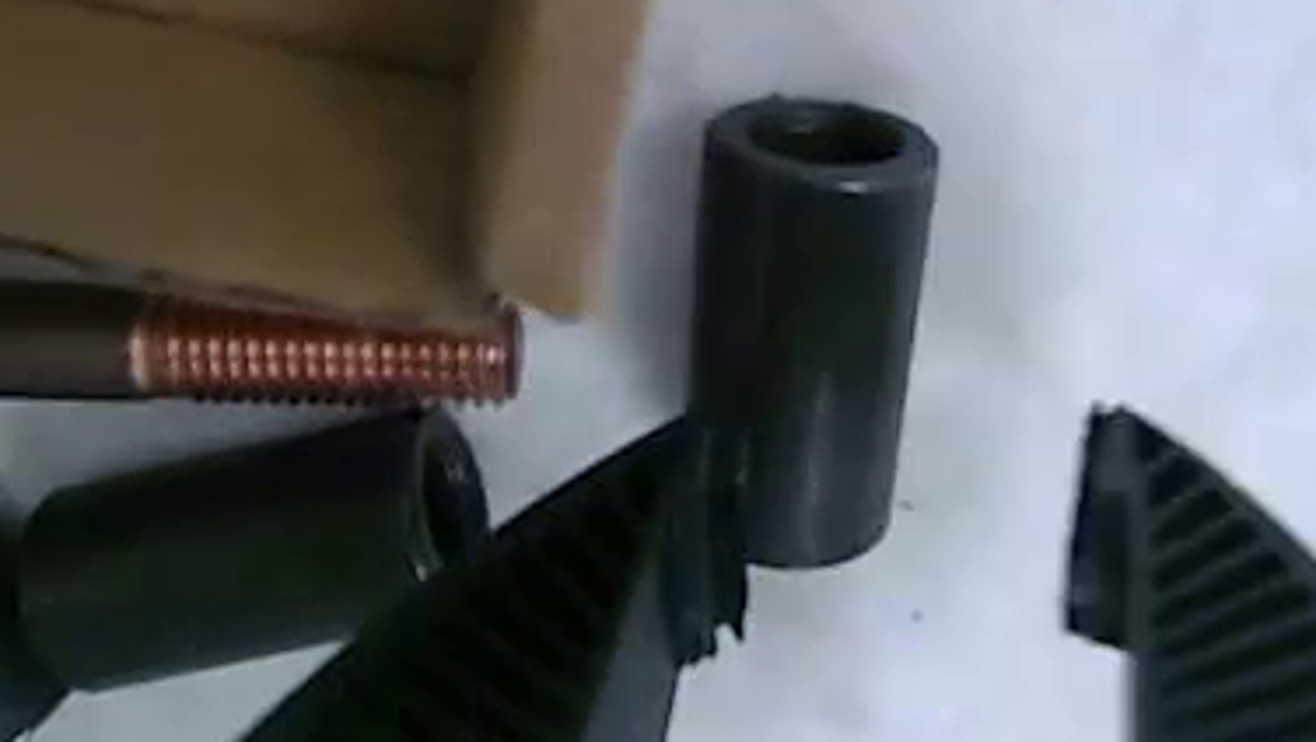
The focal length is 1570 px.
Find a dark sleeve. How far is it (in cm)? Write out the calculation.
Location: (820, 323)
Endpoints: (783, 565), (826, 101)
Size in pixels = √((826 − 783)² + (565 − 101)²) = 466 px
Real size ≈ 3.8 cm
Distance from the camera = focal length × real size ÷ size in pixels = 1570 × 3.8 ÷ 466 = 12.8 cm
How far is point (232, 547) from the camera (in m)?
0.13
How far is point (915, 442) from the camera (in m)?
0.14
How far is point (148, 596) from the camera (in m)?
0.13
